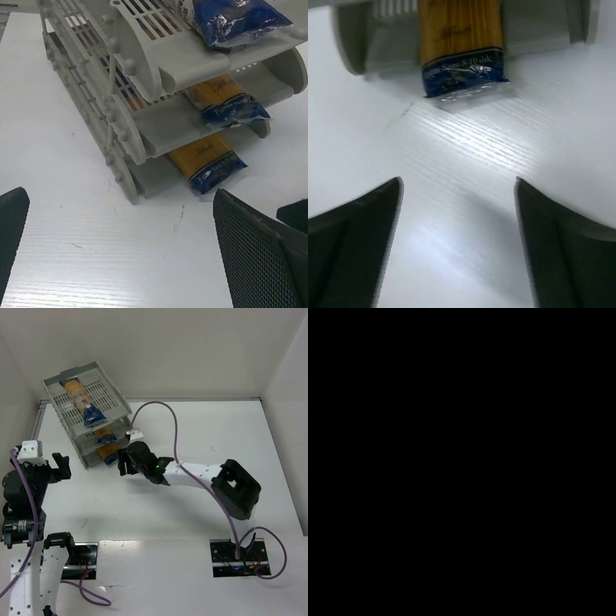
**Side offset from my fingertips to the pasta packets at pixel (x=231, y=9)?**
right: 87 millimetres

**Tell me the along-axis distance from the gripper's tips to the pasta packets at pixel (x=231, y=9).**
185 millimetres

